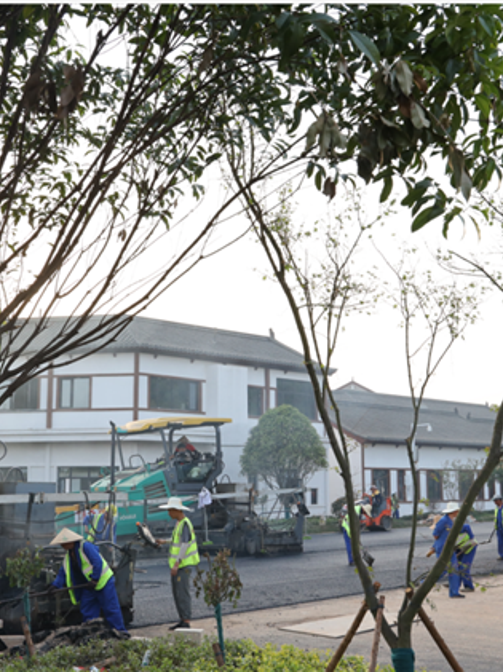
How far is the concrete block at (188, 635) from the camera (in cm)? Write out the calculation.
Edge pixels: (173, 633), (203, 636)
True span ~ 31.9 cm
Span in the image = sqrt((203 - 173)**2 + (636 - 633)**2) = 30 px
Focal length ~ 790 px
Distance = focal length * true span / span in the image = 790 * 31.9 / 30 = 840.0 cm
